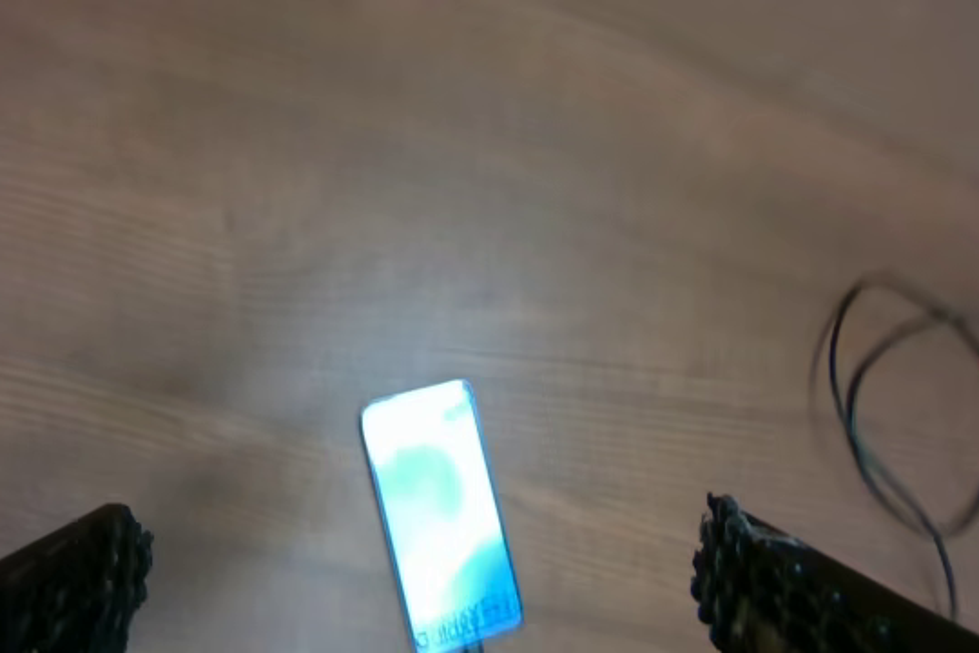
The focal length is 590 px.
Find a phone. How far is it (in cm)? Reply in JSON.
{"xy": [419, 425], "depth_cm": 38.2}
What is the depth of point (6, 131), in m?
0.355
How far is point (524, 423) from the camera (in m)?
0.410
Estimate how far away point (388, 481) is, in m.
0.373
